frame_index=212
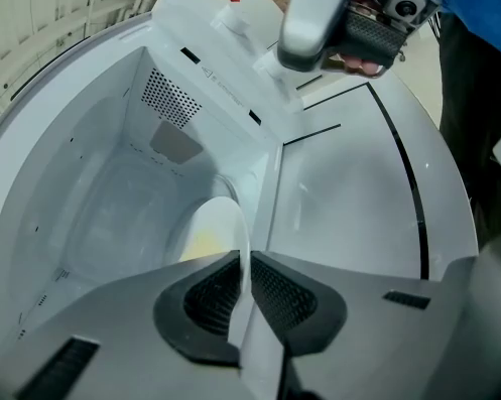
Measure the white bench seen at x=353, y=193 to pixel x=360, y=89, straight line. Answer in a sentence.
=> The direct distance between the white bench seen at x=353, y=193 and pixel x=360, y=89 works out to 17.9 cm.
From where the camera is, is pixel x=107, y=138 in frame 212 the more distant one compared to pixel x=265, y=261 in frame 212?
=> Yes
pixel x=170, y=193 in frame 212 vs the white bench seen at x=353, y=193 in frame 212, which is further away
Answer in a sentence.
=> From the camera's viewpoint, the farther of pixel x=170, y=193 in frame 212 and the white bench seen at x=353, y=193 in frame 212 is pixel x=170, y=193 in frame 212.
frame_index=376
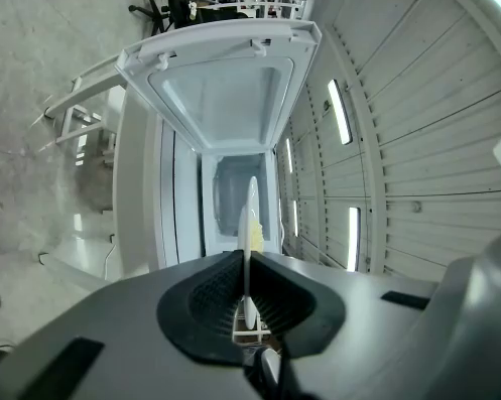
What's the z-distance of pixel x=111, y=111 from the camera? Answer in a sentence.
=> The depth of pixel x=111, y=111 is 38.1 cm.
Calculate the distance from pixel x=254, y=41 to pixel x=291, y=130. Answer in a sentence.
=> Measured in 3D, the distance from pixel x=254, y=41 to pixel x=291, y=130 is 506.6 cm.
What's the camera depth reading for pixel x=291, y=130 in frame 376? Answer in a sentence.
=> From the lens, pixel x=291, y=130 in frame 376 is about 452.6 cm away.
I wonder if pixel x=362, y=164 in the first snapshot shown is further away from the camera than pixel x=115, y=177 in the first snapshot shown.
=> No
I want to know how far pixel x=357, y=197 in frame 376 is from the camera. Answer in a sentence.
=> In camera coordinates, pixel x=357, y=197 in frame 376 has a depth of 233.7 cm.
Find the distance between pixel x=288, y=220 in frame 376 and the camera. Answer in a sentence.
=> Seen from the camera, pixel x=288, y=220 in frame 376 lies at a depth of 489.8 cm.
